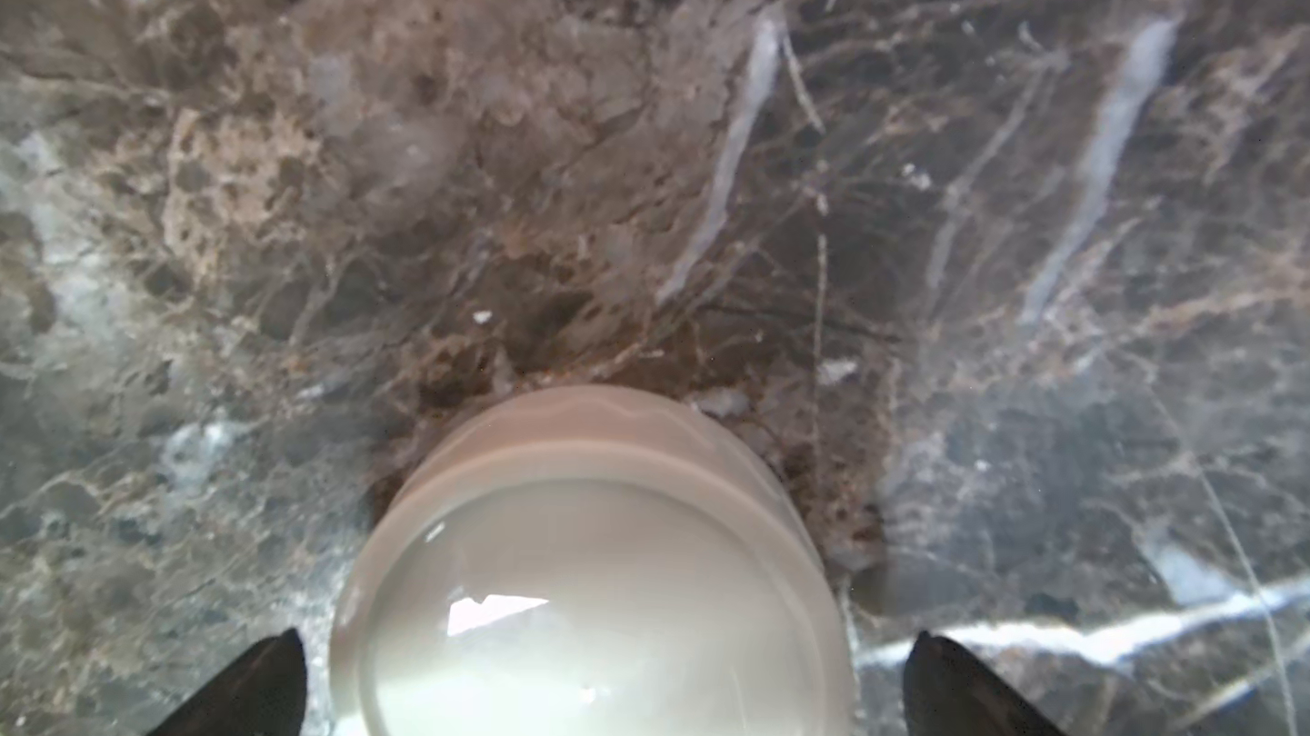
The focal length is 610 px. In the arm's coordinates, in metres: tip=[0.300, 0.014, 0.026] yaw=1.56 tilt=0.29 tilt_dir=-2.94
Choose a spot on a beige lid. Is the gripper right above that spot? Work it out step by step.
Beige lid: at (585, 701)
Going straight down, the gripper lands at: (603, 666)
Gap right in the picture ≈ -0.002 m
Gap up in the picture ≈ -0.001 m
Picture right, in the arm's axes = (cos(yaw), sin(yaw)) = (cos(1.56), sin(1.56)) = (0.011, 1.000)
Picture up, in the arm's axes = (-sin(yaw), cos(yaw)) = (-1.000, 0.011)
Move = gap right × picture right + gap up × picture up = -0.002 × (0.011, 1.000) + (-0.001) × (-1.000, 0.011) = (0.001, -0.002) m
Target = tip + move = (0.300, 0.014) + (0.001, -0.002) = (0.301, 0.012) m
Length of the move = √(0.001² + (-0.002)²) = 0.002 m
Lined up (within 0.02 m)? 0.002 < 0.02, so yes
